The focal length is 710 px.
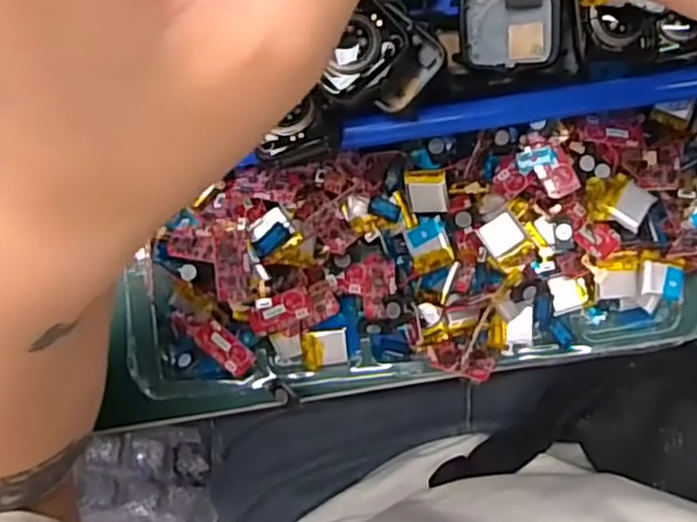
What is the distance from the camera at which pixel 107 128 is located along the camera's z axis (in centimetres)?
12.7

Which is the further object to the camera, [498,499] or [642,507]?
[498,499]

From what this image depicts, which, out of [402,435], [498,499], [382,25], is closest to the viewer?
[382,25]

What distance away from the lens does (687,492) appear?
0.398m

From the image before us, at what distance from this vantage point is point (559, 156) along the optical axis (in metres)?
0.297

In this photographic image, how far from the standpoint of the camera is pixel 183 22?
4.62 inches

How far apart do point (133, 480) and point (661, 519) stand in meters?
0.730

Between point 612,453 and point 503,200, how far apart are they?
201 mm

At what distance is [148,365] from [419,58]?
18.6cm

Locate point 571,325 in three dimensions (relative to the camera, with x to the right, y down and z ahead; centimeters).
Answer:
(10.3, 3.0, 31.7)

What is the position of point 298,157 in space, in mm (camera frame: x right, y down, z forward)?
(-19, -42, 293)

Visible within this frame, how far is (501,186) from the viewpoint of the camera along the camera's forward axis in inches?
12.14

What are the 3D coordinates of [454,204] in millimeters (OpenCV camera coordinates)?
(49, -25, 315)

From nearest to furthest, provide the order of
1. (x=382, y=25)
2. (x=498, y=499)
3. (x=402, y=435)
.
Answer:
(x=382, y=25) < (x=498, y=499) < (x=402, y=435)

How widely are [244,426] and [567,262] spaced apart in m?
0.341

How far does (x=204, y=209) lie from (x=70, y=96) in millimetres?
212

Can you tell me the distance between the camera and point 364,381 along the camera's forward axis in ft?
1.092

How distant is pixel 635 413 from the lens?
40.7cm

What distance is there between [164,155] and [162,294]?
0.692 ft

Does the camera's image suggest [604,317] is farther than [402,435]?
No

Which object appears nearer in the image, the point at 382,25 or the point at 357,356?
the point at 382,25

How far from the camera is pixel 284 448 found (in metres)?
0.538

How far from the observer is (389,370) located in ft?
1.071
